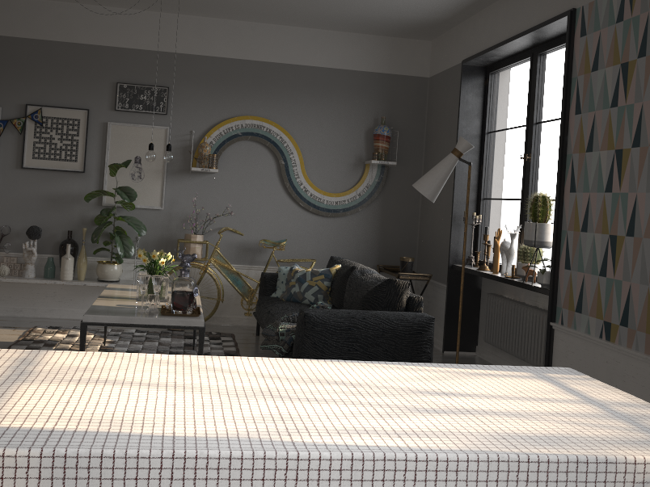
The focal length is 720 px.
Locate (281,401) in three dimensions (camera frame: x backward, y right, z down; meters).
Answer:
(-1.73, -0.10, 0.38)

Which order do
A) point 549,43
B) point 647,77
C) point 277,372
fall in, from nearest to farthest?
point 277,372, point 647,77, point 549,43

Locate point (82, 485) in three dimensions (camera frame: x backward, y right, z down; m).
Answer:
(-1.31, -0.44, 0.44)

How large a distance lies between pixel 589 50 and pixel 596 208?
39.2 inches

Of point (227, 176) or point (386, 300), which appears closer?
point (386, 300)

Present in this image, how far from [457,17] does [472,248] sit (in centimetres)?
206

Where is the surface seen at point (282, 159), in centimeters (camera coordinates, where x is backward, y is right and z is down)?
(-703, -42, -83)

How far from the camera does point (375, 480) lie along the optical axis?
55.9 inches

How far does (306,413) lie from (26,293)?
5739 mm

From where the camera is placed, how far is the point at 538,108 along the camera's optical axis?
5.51 metres

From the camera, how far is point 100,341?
5782 millimetres

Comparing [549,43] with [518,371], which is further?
[549,43]

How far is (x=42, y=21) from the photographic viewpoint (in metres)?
6.53

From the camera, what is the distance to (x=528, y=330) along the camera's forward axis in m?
5.45

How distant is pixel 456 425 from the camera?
1655 mm

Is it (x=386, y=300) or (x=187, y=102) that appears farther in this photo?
(x=187, y=102)

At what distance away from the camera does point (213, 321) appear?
703 cm

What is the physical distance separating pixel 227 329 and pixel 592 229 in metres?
3.66

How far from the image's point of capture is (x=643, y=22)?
12.9 feet

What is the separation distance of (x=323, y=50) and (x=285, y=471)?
6.17 meters

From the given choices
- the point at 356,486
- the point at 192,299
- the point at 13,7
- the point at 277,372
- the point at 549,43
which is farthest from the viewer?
the point at 13,7

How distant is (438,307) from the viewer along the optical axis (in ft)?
22.1

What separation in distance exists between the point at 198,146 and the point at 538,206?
3360 mm
